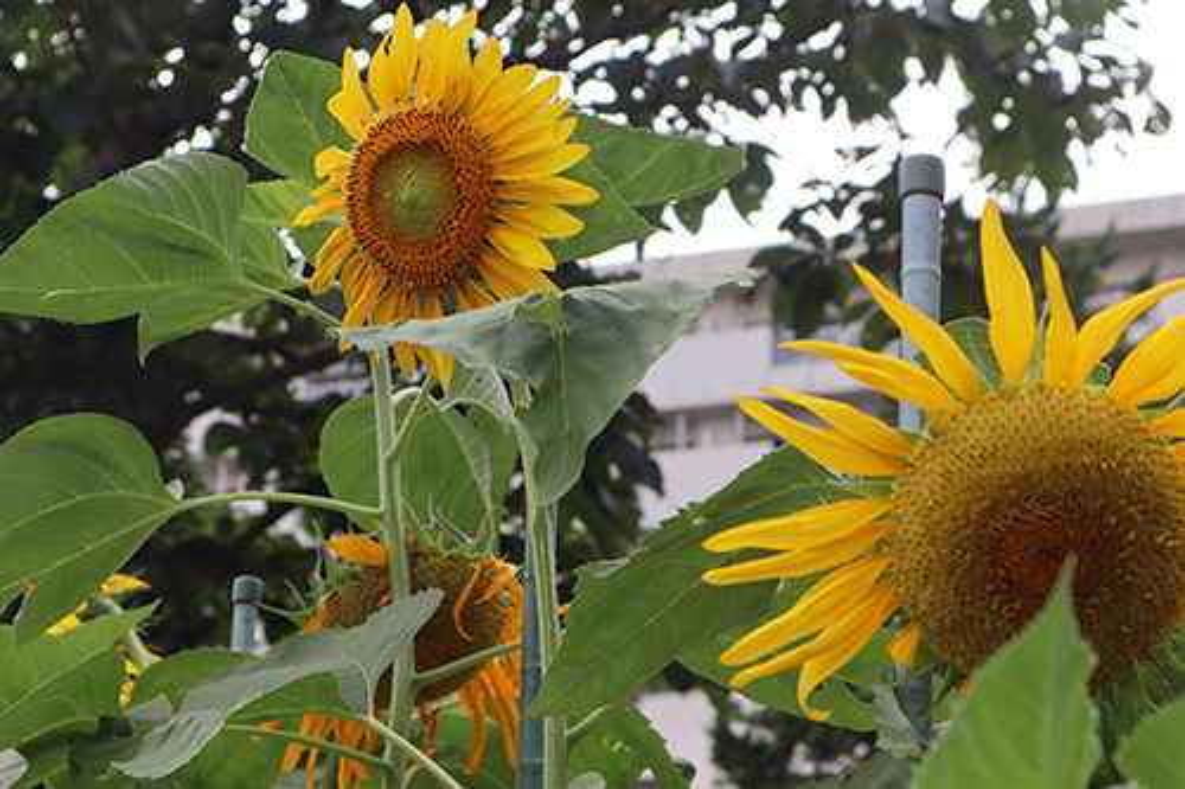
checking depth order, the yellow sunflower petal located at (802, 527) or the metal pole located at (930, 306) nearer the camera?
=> the yellow sunflower petal
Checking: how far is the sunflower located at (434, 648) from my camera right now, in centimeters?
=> 112.9 centimeters
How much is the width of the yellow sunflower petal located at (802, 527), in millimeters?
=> 17 millimeters
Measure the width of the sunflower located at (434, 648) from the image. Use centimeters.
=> 16.5 centimeters
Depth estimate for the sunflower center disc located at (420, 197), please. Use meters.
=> 1.000 meters
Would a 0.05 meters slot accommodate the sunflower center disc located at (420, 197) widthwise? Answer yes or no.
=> no
